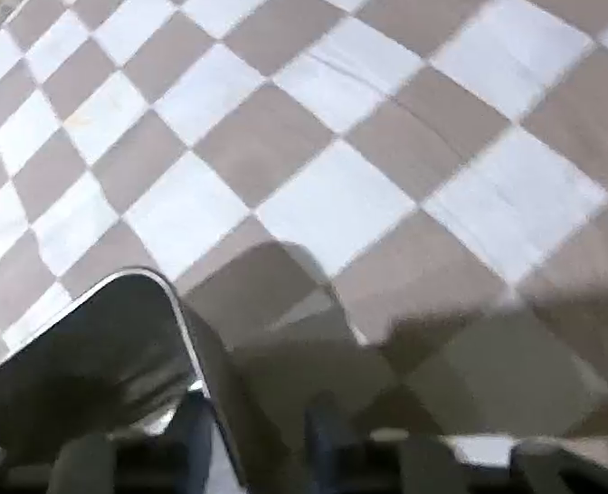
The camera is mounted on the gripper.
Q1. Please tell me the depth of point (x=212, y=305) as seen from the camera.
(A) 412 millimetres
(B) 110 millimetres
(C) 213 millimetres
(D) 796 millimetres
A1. (C)

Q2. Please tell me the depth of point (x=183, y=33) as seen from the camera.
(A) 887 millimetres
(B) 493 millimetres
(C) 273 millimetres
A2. (C)

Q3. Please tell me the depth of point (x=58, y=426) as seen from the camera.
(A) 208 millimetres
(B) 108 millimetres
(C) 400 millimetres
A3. (A)

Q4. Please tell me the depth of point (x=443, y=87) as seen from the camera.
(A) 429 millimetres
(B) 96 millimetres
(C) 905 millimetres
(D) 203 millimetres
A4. (D)

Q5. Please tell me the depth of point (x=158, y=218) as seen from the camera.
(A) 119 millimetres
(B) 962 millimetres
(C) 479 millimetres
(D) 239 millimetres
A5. (D)

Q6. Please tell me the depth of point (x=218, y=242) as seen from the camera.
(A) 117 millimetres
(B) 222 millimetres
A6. (B)

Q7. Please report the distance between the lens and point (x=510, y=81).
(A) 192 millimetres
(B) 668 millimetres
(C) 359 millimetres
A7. (A)

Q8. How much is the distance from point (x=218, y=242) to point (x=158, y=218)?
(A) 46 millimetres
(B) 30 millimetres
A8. (B)

